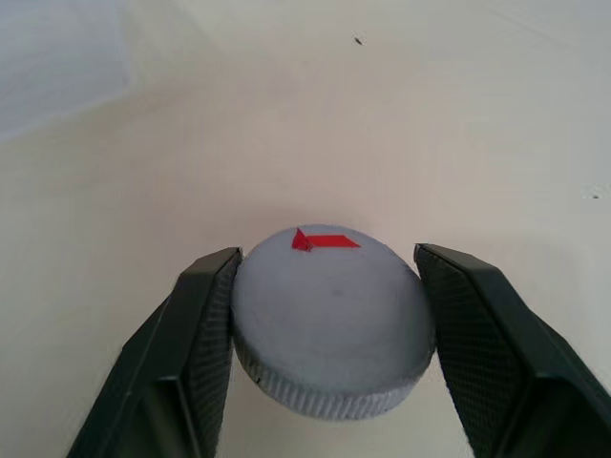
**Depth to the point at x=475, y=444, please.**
That's 6.8 centimetres.

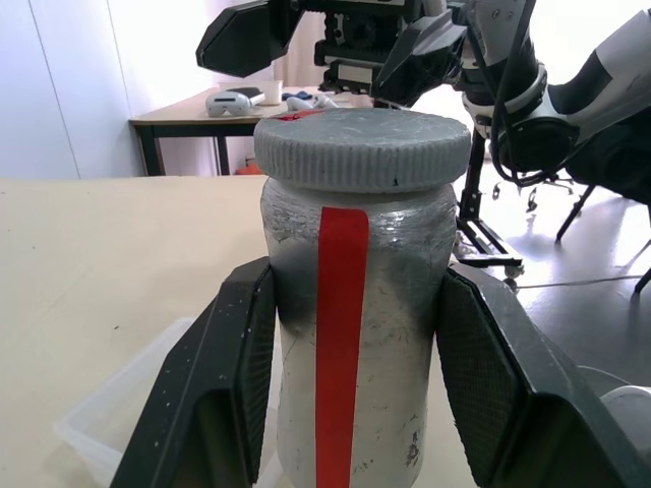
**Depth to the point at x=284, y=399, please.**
That's 10.3 centimetres.

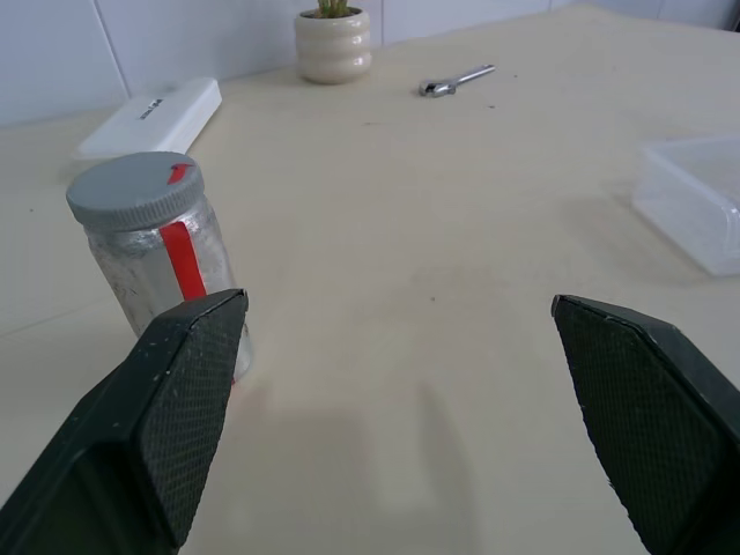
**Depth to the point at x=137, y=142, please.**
That's 41.0 centimetres.

